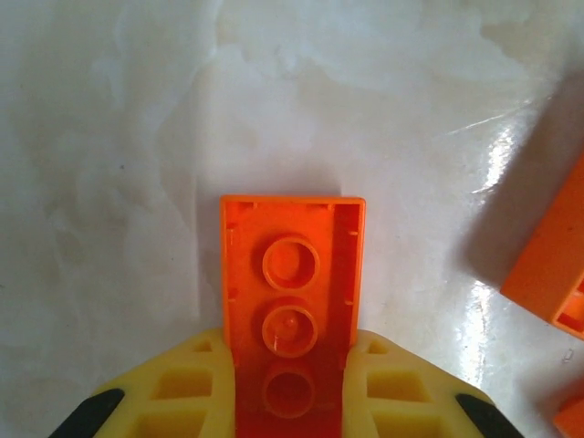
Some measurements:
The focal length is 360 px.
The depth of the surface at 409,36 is 86 mm.
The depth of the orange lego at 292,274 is 83 mm.
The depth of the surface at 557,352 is 95 mm.
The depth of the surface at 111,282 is 97 mm.
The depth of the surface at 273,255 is 82 mm.
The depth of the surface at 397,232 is 93 mm.
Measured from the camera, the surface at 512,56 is 86 mm away.
